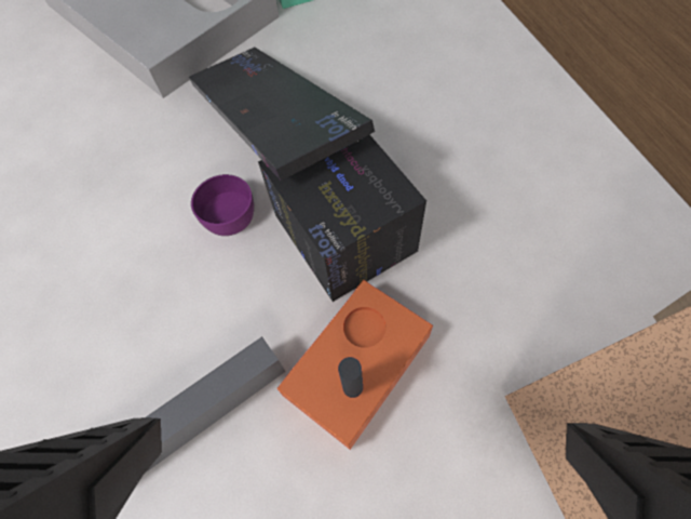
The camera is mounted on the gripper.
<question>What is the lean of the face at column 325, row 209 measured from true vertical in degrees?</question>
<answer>90</answer>
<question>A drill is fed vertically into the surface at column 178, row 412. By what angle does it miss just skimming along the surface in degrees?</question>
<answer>90</answer>
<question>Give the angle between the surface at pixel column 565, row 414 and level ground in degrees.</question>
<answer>46</answer>
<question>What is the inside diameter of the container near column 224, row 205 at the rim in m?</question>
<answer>0.036</answer>
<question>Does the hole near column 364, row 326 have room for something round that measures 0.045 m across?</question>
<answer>Nope</answer>
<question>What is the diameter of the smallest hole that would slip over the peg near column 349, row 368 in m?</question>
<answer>0.010</answer>
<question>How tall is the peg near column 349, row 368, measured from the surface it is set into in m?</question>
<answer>0.037</answer>
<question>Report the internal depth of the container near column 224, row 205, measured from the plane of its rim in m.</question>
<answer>0.015</answer>
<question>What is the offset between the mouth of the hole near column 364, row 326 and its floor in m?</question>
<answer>0.004</answer>
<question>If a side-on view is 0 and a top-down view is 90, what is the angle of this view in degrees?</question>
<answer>63</answer>
